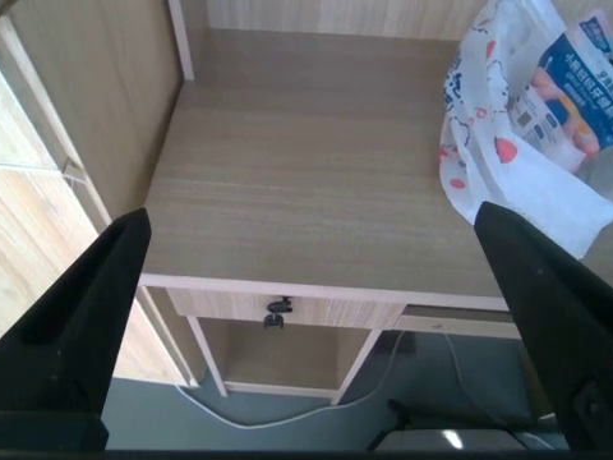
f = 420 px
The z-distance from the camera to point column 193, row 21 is 58 centimetres.
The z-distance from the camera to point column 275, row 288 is 43 centimetres.
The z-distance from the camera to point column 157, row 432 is 95 centimetres.
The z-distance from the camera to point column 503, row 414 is 105 centimetres.
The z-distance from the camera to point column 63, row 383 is 8 centimetres.
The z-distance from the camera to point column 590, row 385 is 9 centimetres.
